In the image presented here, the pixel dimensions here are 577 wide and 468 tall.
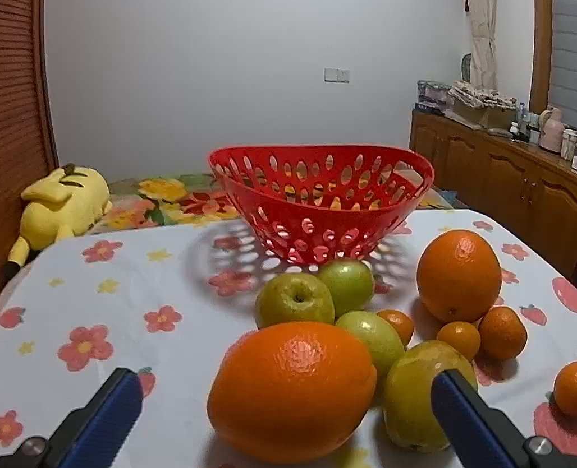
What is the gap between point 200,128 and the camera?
2.094m

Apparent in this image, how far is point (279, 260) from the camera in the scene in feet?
1.244

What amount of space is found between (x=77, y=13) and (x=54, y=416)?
2.333 metres

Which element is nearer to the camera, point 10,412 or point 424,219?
point 10,412

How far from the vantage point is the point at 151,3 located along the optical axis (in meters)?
1.633

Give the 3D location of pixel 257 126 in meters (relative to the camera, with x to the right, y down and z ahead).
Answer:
(-0.201, -0.707, 2.174)

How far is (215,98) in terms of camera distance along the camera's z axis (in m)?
2.027

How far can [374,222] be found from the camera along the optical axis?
0.294 m

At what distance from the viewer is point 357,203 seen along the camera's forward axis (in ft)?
1.515

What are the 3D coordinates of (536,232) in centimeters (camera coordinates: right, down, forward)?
(117.0, -4.3, 132.3)

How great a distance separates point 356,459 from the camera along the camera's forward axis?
0.174 meters

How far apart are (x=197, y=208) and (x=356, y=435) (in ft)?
3.640

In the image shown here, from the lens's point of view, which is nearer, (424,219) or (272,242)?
(272,242)

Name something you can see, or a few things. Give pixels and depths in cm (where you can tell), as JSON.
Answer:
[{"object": "red perforated basket", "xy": [320, 206]}, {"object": "white cloth", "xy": [157, 349], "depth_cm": 25.3}, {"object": "yellow plush toy", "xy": [64, 203], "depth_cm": 85.1}]

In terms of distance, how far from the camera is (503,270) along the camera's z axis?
0.370 meters

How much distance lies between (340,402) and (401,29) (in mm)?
2519

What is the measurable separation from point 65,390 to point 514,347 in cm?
35.7

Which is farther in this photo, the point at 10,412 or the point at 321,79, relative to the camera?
the point at 321,79
